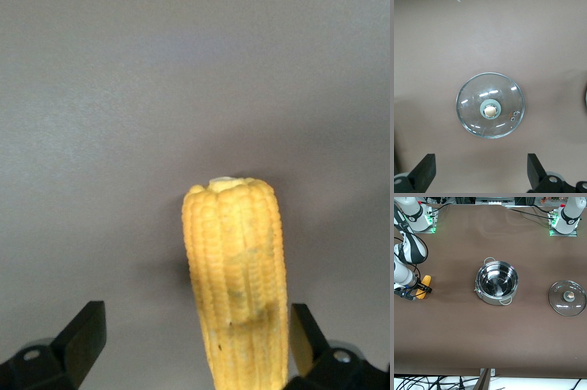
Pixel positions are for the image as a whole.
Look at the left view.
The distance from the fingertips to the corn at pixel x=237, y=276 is 3.2 cm.
